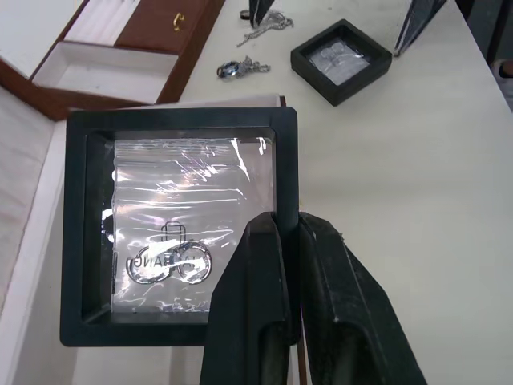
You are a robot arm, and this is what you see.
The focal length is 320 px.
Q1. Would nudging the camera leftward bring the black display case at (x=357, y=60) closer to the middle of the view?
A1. no

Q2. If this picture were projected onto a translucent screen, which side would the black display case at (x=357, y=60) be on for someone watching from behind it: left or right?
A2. left

